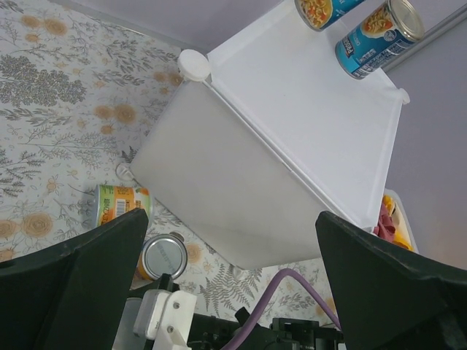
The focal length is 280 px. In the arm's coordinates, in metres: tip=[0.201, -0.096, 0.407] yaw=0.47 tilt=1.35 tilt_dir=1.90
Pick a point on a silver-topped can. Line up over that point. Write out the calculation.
Silver-topped can: at (162, 257)
Spot straight below the gripper: (100, 277)
Gap right in the image ≈ 0.053 m
Gap up in the image ≈ 0.018 m
Image right, in the arm's axes = (cos(yaw), sin(yaw)) = (cos(0.47), sin(0.47)) = (0.892, 0.453)
Image up, in the arm's axes = (-sin(yaw), cos(yaw)) = (-0.453, 0.892)
Move = gap right × image right + gap up × image up = 0.053 × (0.892, 0.453) + 0.018 × (-0.453, 0.892) = (0.039, 0.040) m
Goal = tip + move = (0.201, -0.096) + (0.039, 0.040) = (0.240, -0.056) m
Length of the move = √(0.039² + 0.040²) = 0.056 m
Lined up to begin with (within 0.02 m)? 0.056 ≥ 0.02, so no
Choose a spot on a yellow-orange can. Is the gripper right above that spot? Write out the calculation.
Yellow-orange can: at (120, 206)
Spot straight below the gripper: (100, 277)
Gap right in the image ≈ 0.000 m
Gap up in the image ≈ 0.099 m
Image right, in the arm's axes = (cos(yaw), sin(yaw)) = (cos(0.47), sin(0.47)) = (0.892, 0.453)
Image up, in the arm's axes = (-sin(yaw), cos(yaw)) = (-0.453, 0.892)
Move = gap right × image right + gap up × image up = 0.000 × (0.892, 0.453) + 0.099 × (-0.453, 0.892) = (-0.045, 0.088) m
Goal = tip + move = (0.201, -0.096) + (-0.045, 0.088) = (0.156, -0.008) m
Length of the move = √((-0.045)² + 0.088²) = 0.099 m
Lined up (within 0.02 m)? 0.099 ≥ 0.02, so no
